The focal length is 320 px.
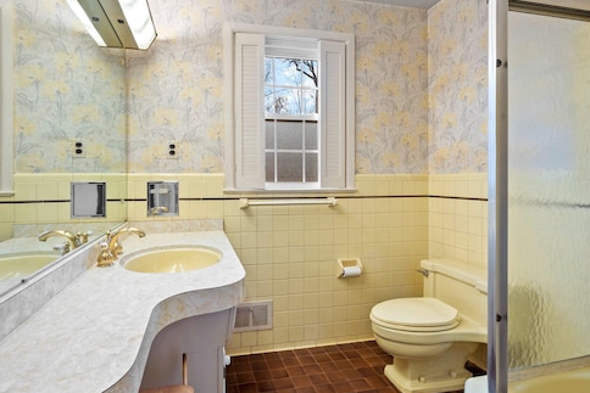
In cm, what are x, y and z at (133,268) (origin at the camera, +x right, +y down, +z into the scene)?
(-78, 34, 149)

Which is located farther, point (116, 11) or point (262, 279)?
point (262, 279)

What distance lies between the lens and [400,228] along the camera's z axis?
245cm

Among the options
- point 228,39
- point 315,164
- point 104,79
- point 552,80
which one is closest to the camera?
point 552,80

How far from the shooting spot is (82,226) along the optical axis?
133 centimetres

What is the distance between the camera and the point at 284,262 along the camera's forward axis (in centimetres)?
221

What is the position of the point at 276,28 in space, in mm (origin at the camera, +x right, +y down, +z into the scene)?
(-136, -1140, 2098)

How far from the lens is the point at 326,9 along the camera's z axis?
86.7 inches

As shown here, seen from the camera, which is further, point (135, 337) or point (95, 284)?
point (95, 284)

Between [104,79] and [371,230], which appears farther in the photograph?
[371,230]

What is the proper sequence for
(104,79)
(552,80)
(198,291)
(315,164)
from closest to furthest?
(198,291)
(552,80)
(104,79)
(315,164)

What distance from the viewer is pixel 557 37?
1297 millimetres

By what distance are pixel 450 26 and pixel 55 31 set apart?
2.34m

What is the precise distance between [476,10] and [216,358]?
2436mm

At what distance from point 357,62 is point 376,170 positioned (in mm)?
793

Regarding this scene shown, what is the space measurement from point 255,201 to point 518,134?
1434 millimetres

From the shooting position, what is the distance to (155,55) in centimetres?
191

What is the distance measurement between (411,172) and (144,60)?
6.62 feet

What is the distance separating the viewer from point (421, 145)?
2477 mm

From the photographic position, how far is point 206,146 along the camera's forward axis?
6.69ft

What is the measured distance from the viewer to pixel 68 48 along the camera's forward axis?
1.18 meters

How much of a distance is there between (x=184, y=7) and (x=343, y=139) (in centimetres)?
136

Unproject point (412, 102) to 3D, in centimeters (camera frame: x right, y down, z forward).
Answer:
(86, -71, 243)
